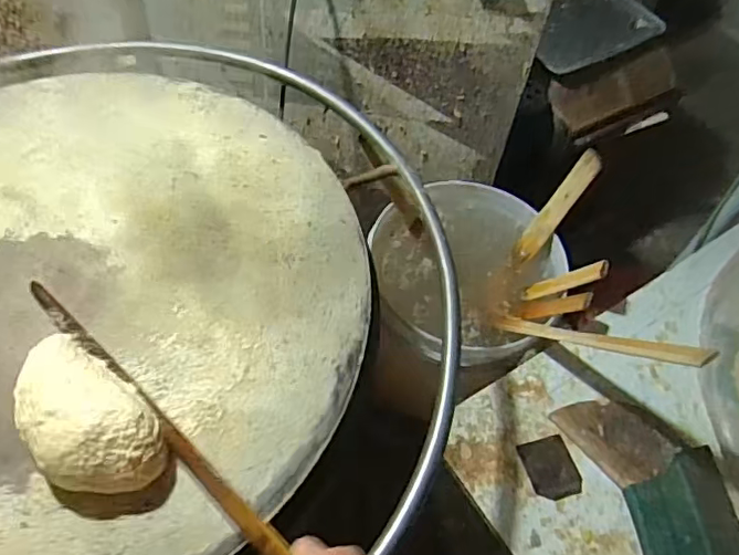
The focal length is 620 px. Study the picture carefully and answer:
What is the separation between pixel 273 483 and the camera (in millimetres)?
519

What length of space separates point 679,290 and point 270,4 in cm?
73.6

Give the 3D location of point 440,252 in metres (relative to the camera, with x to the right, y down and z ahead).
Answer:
(0.078, -0.028, 0.691)

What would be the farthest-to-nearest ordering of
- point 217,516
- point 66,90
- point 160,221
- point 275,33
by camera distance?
point 275,33
point 66,90
point 160,221
point 217,516

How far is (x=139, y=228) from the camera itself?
2.131 ft

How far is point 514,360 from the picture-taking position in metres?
0.81

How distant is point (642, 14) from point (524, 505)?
1205 millimetres

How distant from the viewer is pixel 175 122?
74.1cm

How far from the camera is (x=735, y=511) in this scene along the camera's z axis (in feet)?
2.40

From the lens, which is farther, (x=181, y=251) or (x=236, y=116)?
(x=236, y=116)

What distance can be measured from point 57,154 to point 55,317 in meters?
0.23

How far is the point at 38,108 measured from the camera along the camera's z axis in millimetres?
732

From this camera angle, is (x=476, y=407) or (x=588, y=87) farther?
(x=588, y=87)

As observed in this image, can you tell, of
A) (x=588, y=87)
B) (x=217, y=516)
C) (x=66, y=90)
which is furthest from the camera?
(x=588, y=87)

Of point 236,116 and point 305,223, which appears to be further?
point 236,116

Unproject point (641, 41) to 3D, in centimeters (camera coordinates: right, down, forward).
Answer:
(58.7, -51.1, 136.6)

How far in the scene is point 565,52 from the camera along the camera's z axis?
1325 mm

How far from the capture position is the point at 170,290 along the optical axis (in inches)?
24.00

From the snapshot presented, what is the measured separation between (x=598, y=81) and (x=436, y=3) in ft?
1.91

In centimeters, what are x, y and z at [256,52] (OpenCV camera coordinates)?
(-18.2, -36.2, 98.6)

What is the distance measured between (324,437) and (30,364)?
10.44 inches

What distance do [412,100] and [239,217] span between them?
467mm

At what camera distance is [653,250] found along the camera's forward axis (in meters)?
1.83
